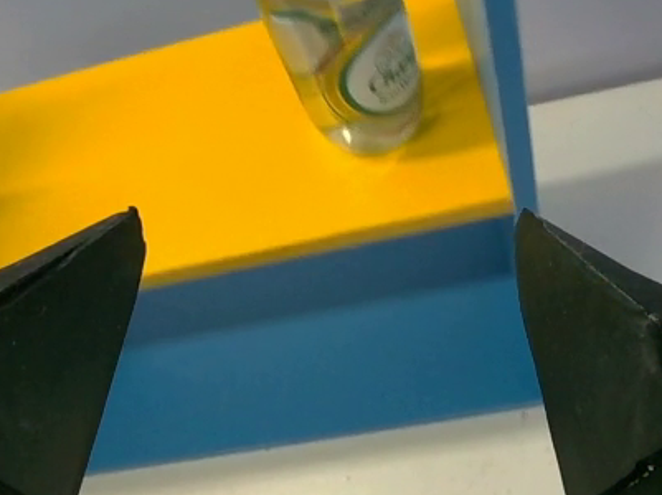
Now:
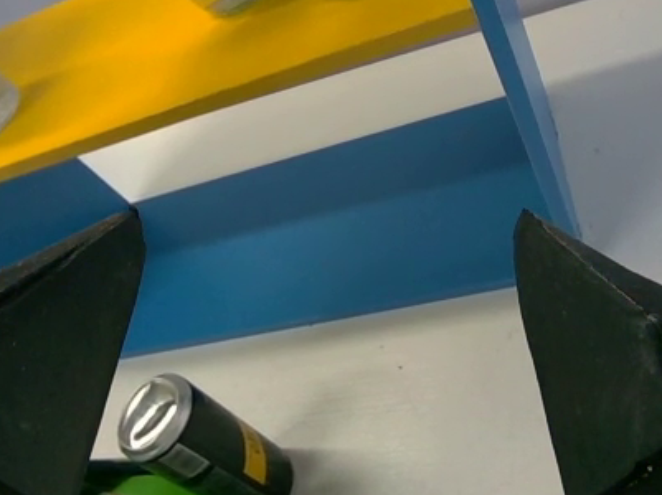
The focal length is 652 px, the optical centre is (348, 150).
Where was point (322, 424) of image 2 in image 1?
out of view
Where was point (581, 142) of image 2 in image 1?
hidden
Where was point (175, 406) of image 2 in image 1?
out of view
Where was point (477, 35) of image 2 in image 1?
hidden
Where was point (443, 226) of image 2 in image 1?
[408, 344]
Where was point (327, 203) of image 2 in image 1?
[281, 308]
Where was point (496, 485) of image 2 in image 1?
out of view
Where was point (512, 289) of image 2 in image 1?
[482, 417]
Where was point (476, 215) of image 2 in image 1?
[442, 333]
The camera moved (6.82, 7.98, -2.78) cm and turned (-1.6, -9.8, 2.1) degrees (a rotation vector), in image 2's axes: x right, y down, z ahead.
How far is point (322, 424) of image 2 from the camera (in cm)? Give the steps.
Match in image 1: out of view, so can't triangulate
Depth by eye ≈ 51.7 cm
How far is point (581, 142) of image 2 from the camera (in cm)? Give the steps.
Match in image 1: hidden, so can't triangulate
Depth by eye ≈ 57.6 cm
